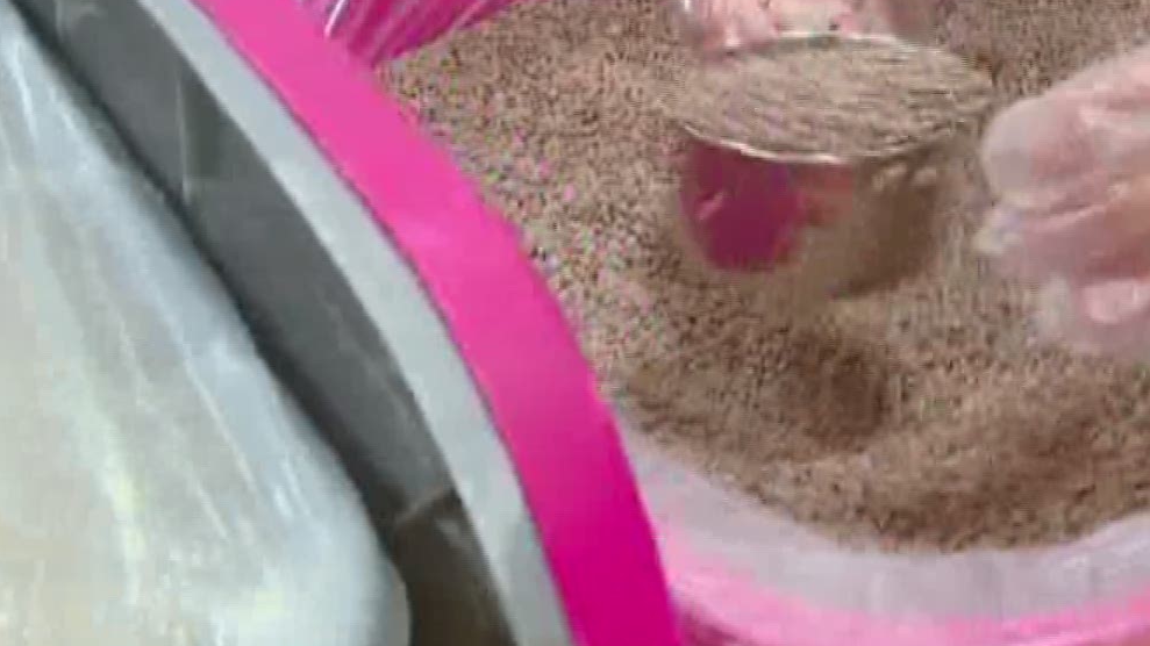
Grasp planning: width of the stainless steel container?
3.3 inches
